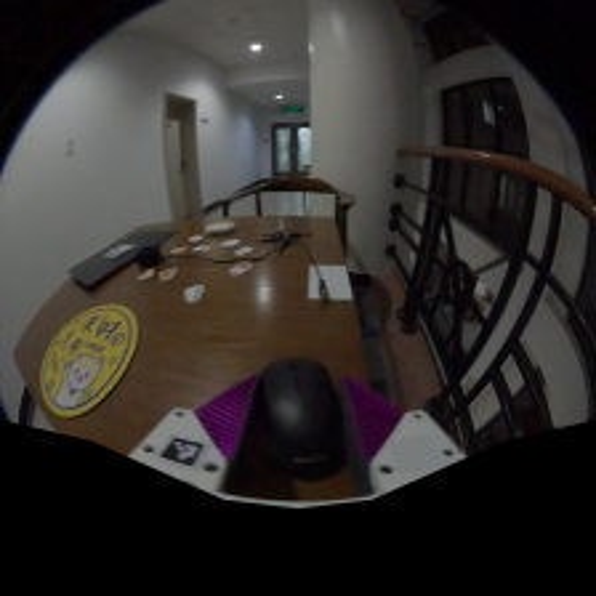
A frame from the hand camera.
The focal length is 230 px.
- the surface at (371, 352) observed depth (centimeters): 110.5
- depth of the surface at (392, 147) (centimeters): 109.7
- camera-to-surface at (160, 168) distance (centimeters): 213.9
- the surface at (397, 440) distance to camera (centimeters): 7.5
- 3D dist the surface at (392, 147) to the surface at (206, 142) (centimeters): 329.5
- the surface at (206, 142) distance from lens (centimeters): 300.4
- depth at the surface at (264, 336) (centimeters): 25.7
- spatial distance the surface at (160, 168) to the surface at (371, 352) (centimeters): 293.8
